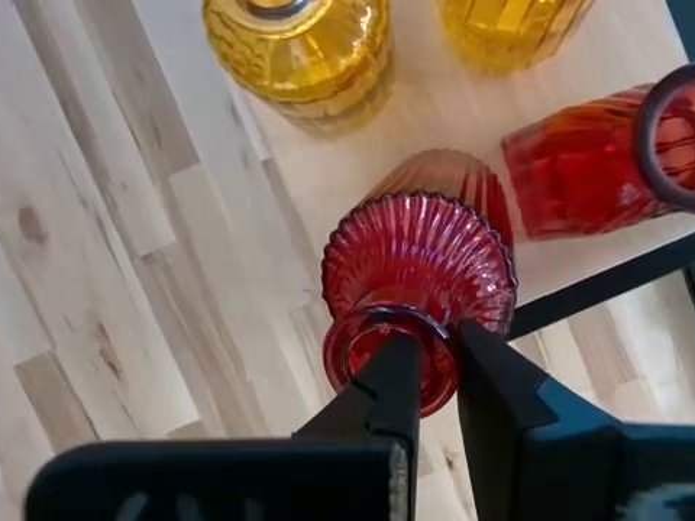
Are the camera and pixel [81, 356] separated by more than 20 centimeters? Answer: yes
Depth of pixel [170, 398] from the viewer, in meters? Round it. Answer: Depth: 0.41 meters.
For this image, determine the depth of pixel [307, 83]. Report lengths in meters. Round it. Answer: Approximately 0.15 meters.
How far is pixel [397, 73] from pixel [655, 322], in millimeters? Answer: 286 millimeters or so.
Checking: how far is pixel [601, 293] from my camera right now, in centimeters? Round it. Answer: Somewhere near 19 centimeters.
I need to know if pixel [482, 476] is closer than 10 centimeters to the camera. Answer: yes
